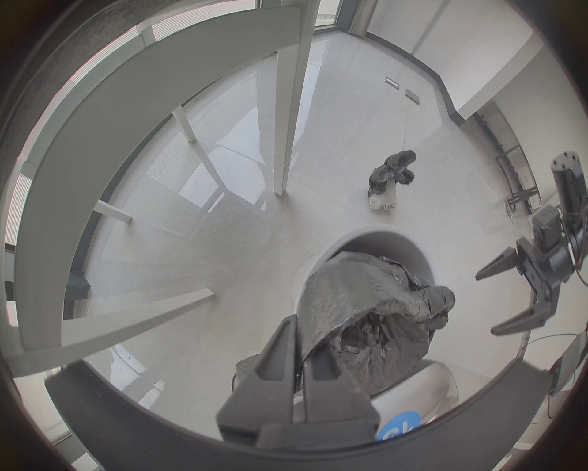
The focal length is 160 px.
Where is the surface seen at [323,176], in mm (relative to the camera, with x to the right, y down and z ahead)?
(91, -180, 460)

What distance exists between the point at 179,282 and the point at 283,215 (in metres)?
0.330

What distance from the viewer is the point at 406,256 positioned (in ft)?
0.681

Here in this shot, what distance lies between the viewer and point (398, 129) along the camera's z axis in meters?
0.568

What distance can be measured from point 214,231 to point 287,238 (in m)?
0.193

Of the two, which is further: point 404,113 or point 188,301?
point 404,113

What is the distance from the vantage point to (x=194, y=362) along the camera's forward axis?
0.315 meters

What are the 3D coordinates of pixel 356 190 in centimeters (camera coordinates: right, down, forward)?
(19.4, -14.2, 46.6)

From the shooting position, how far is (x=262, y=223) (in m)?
0.409

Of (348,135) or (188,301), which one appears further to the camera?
(348,135)

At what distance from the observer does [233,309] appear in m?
0.360

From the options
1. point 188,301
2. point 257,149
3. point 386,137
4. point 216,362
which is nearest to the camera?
point 188,301

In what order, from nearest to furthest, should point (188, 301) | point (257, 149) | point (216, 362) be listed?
point (188, 301)
point (216, 362)
point (257, 149)

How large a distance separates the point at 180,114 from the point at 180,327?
58.7cm

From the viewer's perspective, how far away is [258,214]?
412mm

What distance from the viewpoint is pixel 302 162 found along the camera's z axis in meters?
0.460

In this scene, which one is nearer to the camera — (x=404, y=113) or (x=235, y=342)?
(x=235, y=342)

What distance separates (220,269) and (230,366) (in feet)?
0.866

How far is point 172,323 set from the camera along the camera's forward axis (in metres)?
0.327

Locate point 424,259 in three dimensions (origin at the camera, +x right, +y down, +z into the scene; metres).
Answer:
(0.193, 0.035, 0.191)

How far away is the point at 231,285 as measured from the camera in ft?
1.217

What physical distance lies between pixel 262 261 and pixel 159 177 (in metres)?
0.423

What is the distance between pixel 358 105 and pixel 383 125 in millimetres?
147
